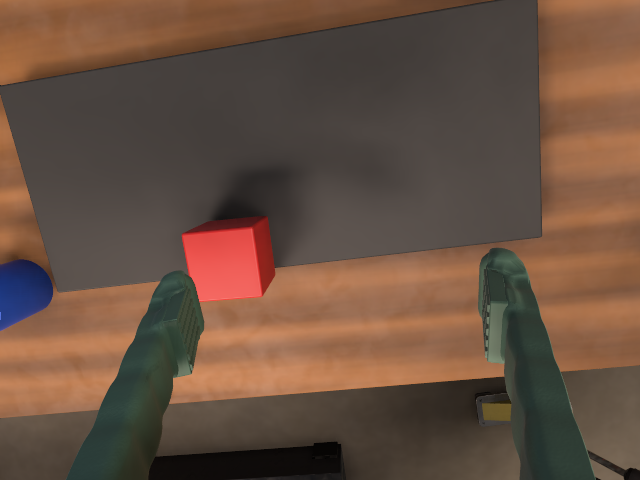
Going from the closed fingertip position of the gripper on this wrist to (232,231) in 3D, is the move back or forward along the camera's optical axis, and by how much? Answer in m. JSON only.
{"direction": "forward", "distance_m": 0.079}

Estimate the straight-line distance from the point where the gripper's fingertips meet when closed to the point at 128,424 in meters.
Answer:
0.098

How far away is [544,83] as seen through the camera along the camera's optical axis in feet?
0.948

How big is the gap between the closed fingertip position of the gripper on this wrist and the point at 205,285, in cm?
12.3

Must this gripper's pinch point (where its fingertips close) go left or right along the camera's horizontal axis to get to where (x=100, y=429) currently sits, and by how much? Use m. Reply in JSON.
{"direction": "left", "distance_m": 0.062}

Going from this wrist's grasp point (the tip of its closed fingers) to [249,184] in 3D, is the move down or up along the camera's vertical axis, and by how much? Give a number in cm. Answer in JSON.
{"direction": "up", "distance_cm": 6.6}

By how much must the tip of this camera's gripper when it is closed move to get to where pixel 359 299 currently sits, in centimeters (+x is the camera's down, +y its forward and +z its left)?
(2.9, 16.0, -2.8)

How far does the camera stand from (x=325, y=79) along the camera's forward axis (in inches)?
10.91

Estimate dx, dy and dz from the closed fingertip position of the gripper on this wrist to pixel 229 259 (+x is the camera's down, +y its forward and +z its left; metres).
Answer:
(-0.010, 0.083, 0.068)

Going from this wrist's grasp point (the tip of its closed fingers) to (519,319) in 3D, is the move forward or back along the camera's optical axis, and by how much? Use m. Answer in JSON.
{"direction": "back", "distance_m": 0.054}

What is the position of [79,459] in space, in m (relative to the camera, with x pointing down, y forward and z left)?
(0.050, 0.088, 0.055)

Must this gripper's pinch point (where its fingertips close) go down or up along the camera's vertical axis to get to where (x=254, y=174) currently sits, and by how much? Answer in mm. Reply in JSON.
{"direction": "up", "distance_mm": 74}

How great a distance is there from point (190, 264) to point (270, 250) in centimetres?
6.3

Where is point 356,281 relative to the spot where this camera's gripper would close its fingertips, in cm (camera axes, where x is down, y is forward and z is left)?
(1.3, 15.7, -2.5)

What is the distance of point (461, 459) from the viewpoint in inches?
48.75

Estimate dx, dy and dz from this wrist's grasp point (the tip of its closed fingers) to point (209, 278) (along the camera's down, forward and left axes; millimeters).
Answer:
(3, 87, 82)

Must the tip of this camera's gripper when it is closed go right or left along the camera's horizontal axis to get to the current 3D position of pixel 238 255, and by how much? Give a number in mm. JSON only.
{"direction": "left", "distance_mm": 61}

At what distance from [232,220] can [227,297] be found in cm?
6.2

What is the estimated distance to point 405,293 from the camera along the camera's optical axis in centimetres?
33.1

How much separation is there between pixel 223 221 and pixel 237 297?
0.063m
